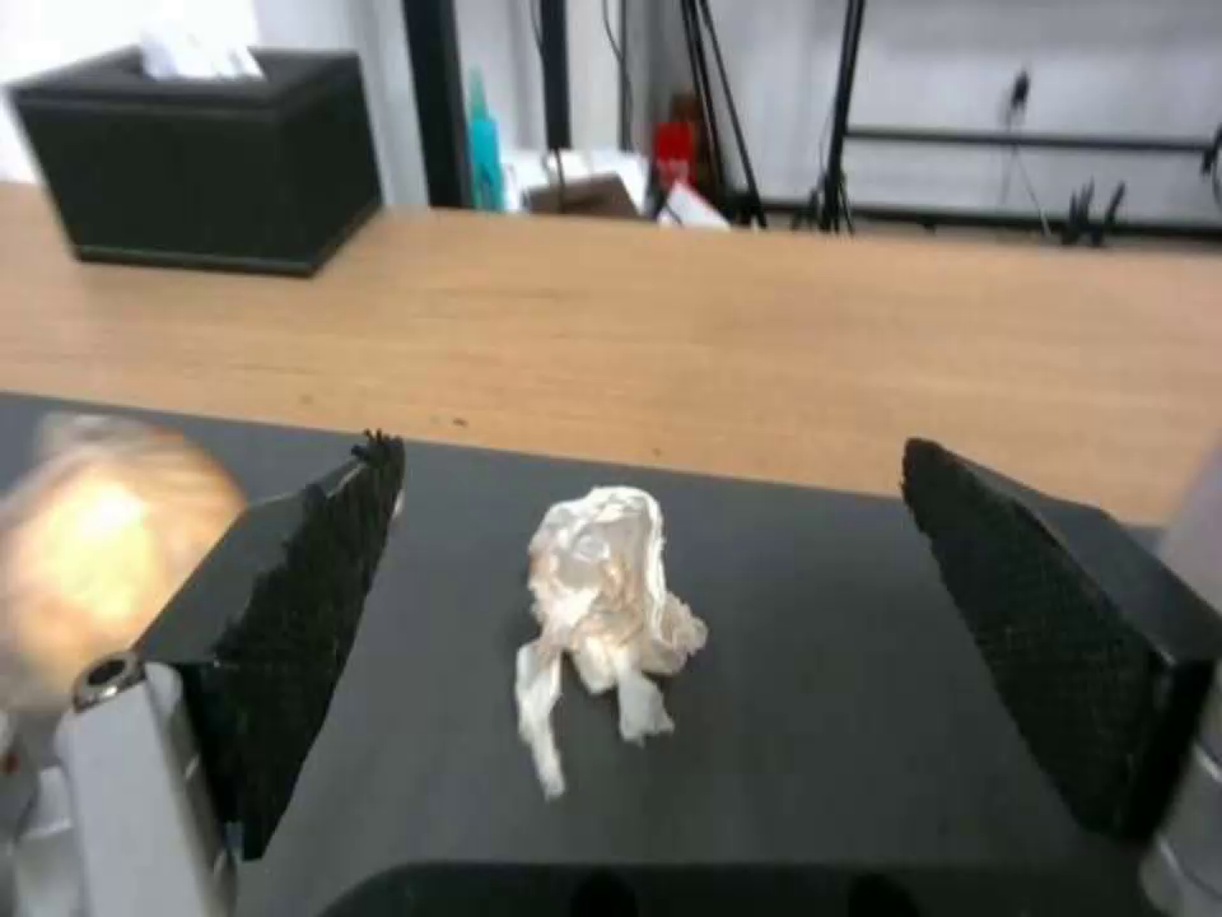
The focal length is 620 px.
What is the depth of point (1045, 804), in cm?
19.7
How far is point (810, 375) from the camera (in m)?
0.360
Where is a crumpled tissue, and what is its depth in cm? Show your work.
Position in the image: (598, 611)
Endpoints: (516, 666), (683, 601)
Size in pixels = sqrt((683 - 516)^2 + (666 - 601)^2) = 179 px
Physical size ≈ 6.3 cm
Distance from the camera = focal length * physical size / size in pixels = 620 * 6.3 / 179 = 21.8 cm
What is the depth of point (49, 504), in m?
0.210
